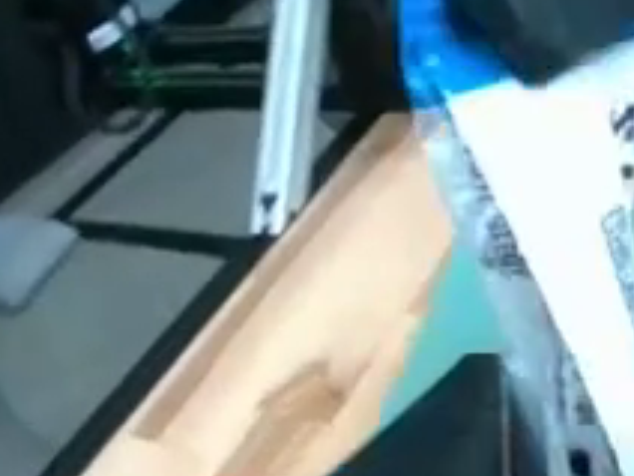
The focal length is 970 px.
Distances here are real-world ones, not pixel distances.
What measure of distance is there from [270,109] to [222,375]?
0.153 m

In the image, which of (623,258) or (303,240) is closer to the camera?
(623,258)

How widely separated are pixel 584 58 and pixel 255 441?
13.31 inches

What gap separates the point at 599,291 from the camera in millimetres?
91

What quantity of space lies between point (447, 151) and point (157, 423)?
367 mm

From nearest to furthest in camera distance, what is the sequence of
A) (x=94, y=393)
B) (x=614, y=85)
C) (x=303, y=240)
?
(x=614, y=85), (x=94, y=393), (x=303, y=240)

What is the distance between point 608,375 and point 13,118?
8.476 ft

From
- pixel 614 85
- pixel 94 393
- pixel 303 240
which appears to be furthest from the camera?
pixel 303 240

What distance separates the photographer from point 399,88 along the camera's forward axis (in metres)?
0.563

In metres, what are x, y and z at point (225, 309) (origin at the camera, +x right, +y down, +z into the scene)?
(-0.040, 0.034, 0.479)

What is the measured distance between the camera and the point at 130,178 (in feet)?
8.163

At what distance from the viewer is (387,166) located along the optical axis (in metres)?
0.531

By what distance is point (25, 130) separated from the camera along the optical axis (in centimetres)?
258.3

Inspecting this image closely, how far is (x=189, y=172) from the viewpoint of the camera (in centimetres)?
240.3

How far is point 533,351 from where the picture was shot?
0.093 meters

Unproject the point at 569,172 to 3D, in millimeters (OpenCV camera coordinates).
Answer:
(23, -6, 87)

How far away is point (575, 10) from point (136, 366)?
0.411 m

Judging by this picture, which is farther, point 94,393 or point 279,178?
point 279,178

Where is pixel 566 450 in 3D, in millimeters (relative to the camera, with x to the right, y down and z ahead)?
(25, 21, 96)

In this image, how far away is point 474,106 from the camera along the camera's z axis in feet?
0.268

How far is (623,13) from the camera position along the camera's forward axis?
0.080m

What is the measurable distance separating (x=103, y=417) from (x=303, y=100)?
18.7 cm
